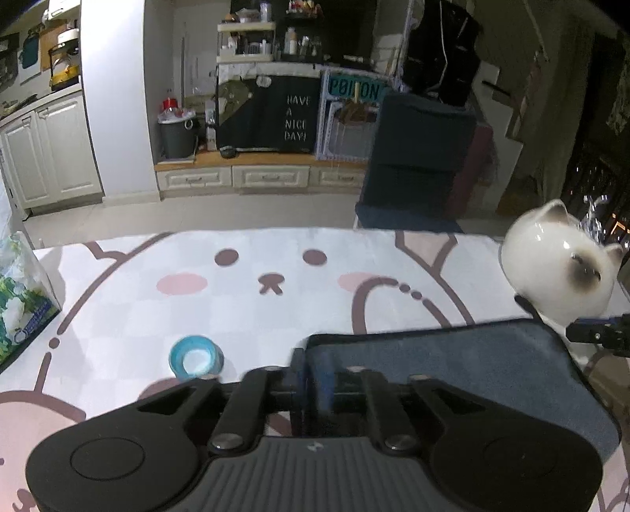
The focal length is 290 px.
Along the camera's viewing axis, pixel (509, 166) is 1.81 m out.
The range from the camera to pixel (347, 242) is 0.32 m.
From the viewpoint of this photo, pixel (516, 204) is 2.10 m away.
From the viewpoint of this photo, pixel (128, 186) is 1.61 m away.
Seen from the camera, pixel (325, 267) lies at a depth of 0.29 m.
